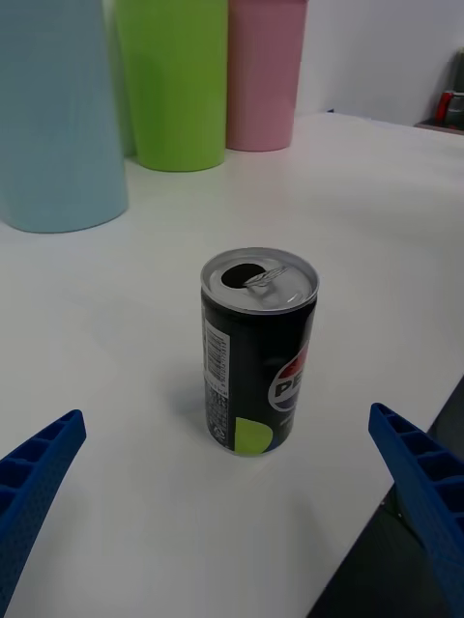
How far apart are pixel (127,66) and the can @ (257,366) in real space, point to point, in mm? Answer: 548
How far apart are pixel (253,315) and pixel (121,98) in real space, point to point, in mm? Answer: 590
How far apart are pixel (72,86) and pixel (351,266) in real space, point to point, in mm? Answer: 317
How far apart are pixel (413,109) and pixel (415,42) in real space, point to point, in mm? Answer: 232
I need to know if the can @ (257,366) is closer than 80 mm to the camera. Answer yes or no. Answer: No.
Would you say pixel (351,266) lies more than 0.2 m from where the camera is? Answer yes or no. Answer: Yes.
